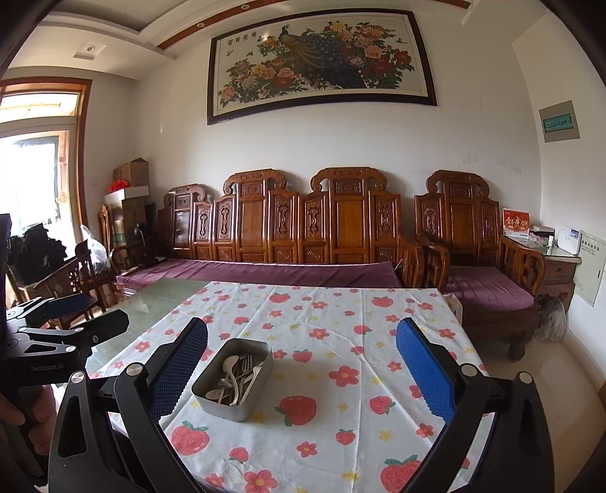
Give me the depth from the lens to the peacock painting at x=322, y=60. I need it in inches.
50.8
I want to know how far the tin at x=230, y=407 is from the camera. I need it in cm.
34.1
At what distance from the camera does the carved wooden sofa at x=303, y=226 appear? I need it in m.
1.601
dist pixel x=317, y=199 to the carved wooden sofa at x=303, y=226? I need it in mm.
212
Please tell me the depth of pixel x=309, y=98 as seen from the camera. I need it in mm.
1413
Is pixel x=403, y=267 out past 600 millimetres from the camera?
yep
